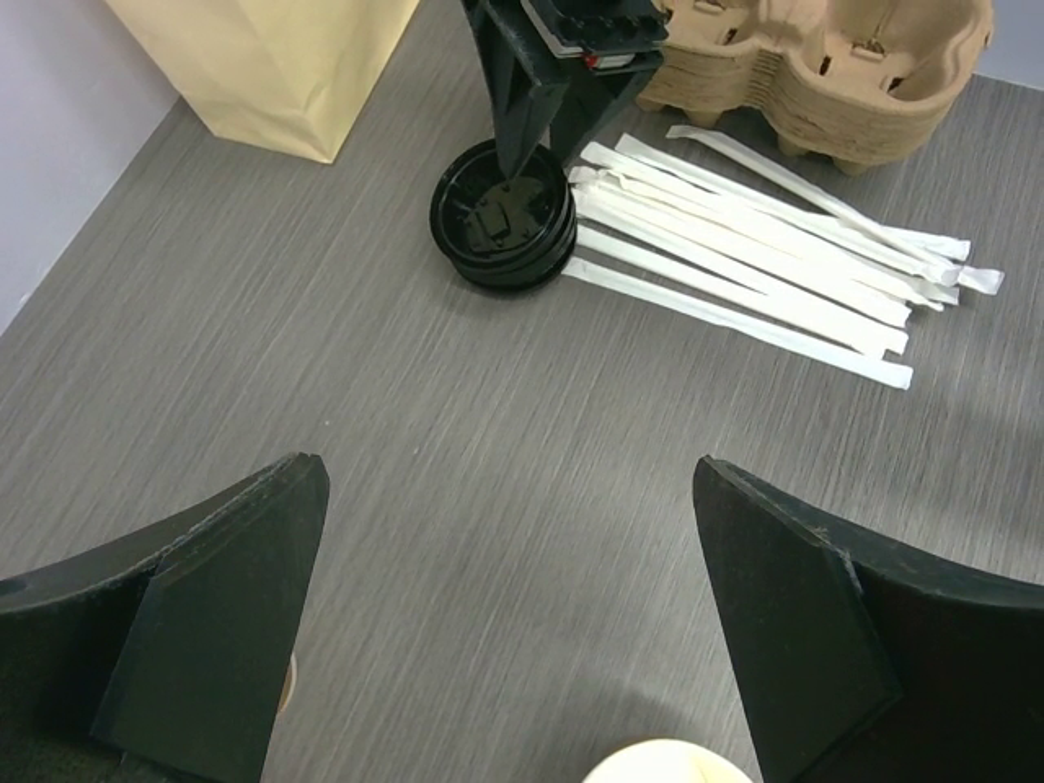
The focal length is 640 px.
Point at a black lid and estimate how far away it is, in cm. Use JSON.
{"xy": [506, 235], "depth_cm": 41.1}
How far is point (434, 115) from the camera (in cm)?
49.5
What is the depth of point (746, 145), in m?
0.451
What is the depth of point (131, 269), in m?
0.476
